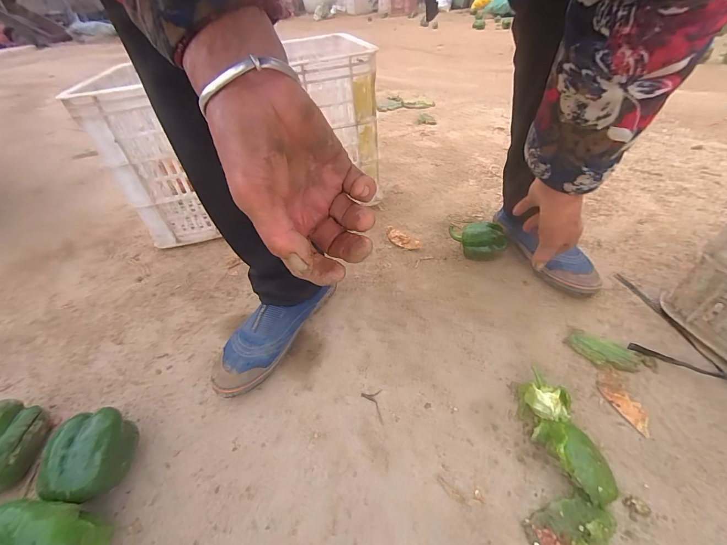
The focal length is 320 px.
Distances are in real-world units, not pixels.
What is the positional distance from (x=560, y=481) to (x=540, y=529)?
5.1 cm

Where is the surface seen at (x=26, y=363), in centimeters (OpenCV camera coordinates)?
(-51.5, 13.9, 49.7)

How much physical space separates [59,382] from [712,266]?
88.3cm

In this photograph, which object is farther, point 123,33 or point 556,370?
point 556,370

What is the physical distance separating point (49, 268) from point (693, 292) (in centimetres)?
110.2

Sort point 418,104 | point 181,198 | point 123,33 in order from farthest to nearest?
1. point 418,104
2. point 181,198
3. point 123,33

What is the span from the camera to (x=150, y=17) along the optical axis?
6.94 inches

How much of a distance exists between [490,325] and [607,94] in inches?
12.03

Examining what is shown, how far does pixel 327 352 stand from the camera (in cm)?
46.4

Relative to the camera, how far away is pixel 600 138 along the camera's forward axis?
0.972 ft

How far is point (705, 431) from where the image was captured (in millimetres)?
353

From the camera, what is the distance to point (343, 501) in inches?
13.13

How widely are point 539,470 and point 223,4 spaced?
1.527 feet

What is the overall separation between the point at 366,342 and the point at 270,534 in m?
0.238

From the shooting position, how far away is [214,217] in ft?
1.245

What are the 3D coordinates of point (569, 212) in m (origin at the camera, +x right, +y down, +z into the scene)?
(0.237, -0.069, 0.373)

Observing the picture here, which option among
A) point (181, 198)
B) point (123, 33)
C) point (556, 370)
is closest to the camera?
point (123, 33)

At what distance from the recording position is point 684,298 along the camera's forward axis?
441 millimetres

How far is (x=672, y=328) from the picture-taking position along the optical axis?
0.443m

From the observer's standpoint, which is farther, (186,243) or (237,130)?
(186,243)

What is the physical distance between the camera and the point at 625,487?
0.320 metres

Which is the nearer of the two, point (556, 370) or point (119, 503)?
point (119, 503)

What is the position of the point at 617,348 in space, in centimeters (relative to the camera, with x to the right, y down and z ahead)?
(33.2, 9.9, 42.4)
